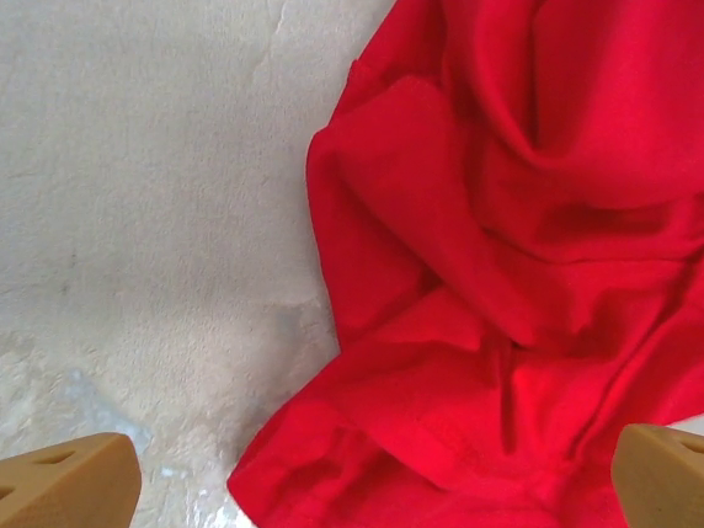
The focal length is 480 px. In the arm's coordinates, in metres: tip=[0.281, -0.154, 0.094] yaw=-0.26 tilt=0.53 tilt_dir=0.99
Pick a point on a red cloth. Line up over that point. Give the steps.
Red cloth: pixel (537, 161)
Going straight down, the gripper lands at: (337, 394)
Offset right in the picture ≈ 0.048 m
Offset up in the picture ≈ 0.065 m
Picture right, in the arm's axes = (cos(yaw), sin(yaw)) = (cos(-0.26), sin(-0.26)) = (0.966, -0.257)
Picture up, in the arm's axes = (-sin(yaw), cos(yaw)) = (0.257, 0.966)
Move = offset right × picture right + offset up × picture up = 0.048 × (0.966, -0.257) + 0.065 × (0.257, 0.966) = (0.063, 0.050) m
Goal = tip + move = (0.281, -0.154) + (0.063, 0.050) = (0.344, -0.104) m
Length of the move = √(0.063² + 0.050²) = 0.080 m
Already lined up (within 0.02 m)? 0.080 ≥ 0.02, so no
